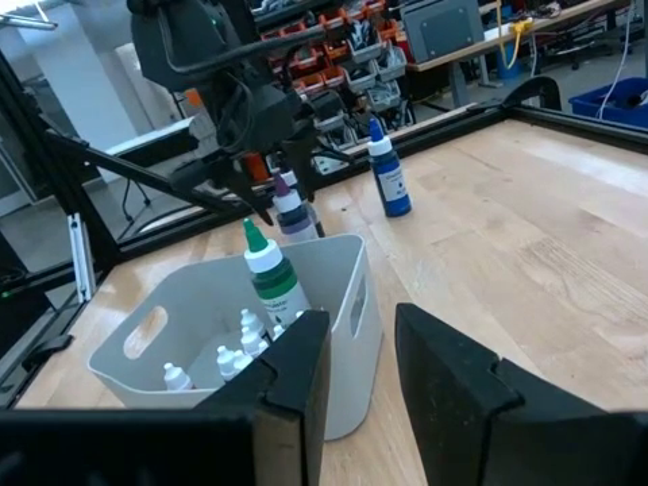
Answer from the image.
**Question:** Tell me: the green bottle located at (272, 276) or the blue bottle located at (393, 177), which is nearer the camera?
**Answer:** the green bottle

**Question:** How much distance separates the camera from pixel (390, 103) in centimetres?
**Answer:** 213.9 cm

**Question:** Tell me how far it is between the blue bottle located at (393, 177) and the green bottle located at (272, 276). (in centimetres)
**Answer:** 24.8 cm

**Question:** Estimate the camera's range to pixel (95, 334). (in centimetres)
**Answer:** 54.0 cm

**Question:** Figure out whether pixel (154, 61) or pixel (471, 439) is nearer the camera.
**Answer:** pixel (471, 439)

